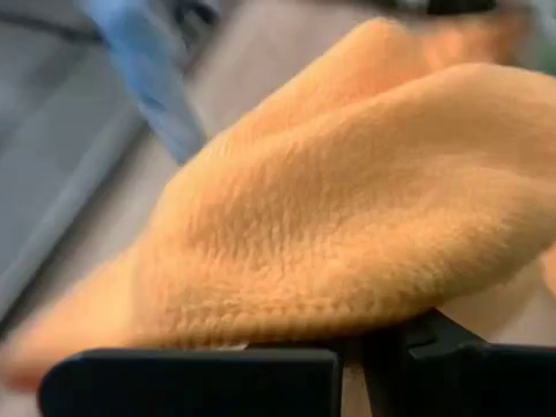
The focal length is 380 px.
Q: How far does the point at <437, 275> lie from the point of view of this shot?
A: Around 72 millimeters.
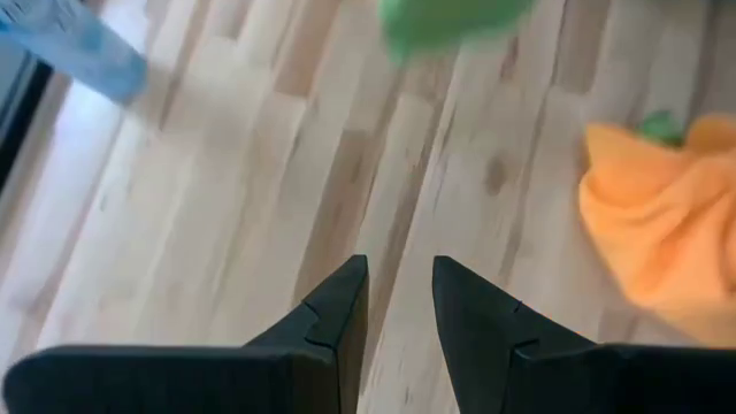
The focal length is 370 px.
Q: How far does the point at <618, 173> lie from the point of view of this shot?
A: Around 303 millimeters.
